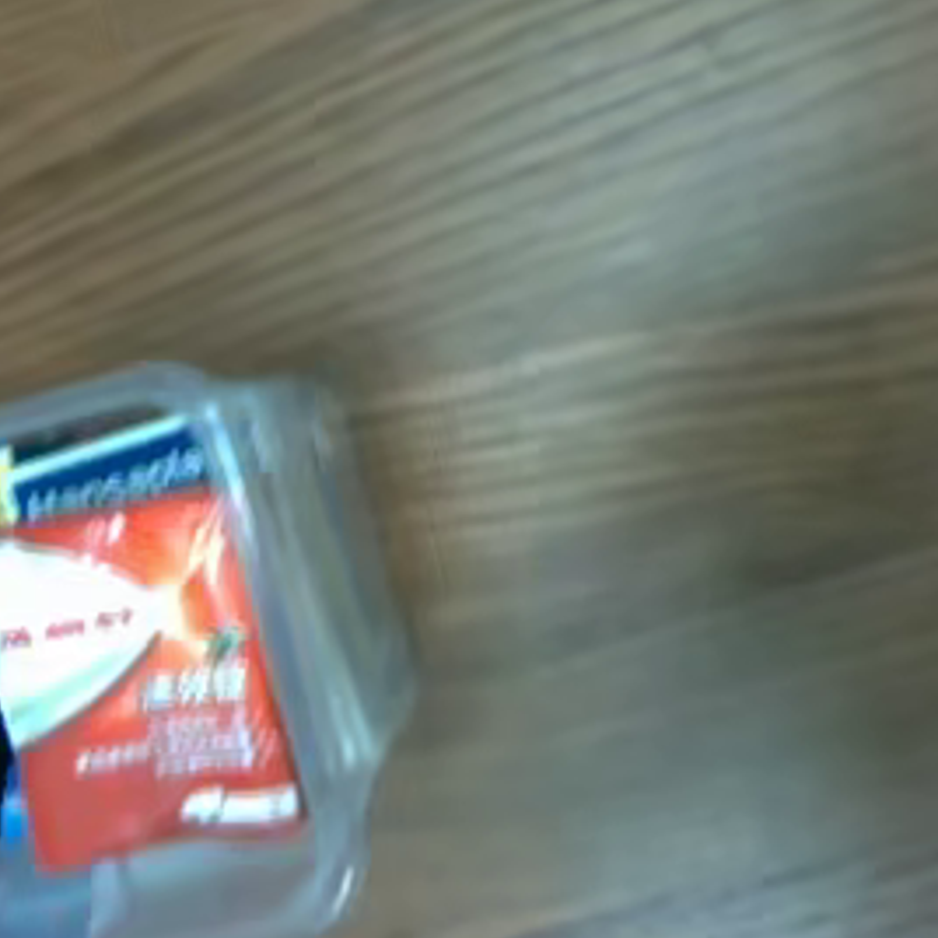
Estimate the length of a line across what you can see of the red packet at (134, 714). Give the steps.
Physical span ≈ 8.4 cm
Opposite edges: (81, 515), (168, 839)
Apparent span = √((168 − 81)² + (839 − 515)²) = 335 px
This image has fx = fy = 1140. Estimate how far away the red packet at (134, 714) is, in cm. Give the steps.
Distance from the camera = focal length × physical span ÷ apparent span = 1140 × 8.4 ÷ 335 = 28.6 cm
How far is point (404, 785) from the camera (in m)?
0.352
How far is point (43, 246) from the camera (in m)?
0.365
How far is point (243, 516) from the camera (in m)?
0.254
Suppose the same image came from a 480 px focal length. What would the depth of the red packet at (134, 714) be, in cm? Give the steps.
Distance from the camera = focal length × physical span ÷ apparent span = 480 × 8.4 ÷ 335 = 12.0 cm
